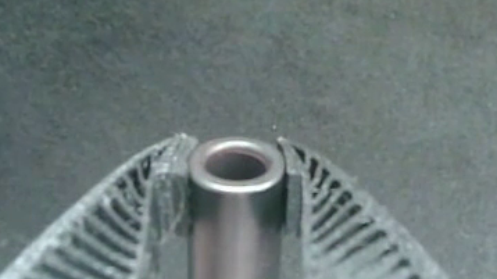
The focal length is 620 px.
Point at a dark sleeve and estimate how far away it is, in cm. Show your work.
Location: (233, 249)
Opposite edges: (188, 239), (282, 239)
Span in the image = 282 - 188 = 94 px
Physical span ≈ 1.9 cm
Depth = focal length · physical span / span in the image = 620 · 1.9 / 94 = 12.5 cm
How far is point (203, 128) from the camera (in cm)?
23.5
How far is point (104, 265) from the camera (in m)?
0.09
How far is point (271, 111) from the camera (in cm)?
23.6
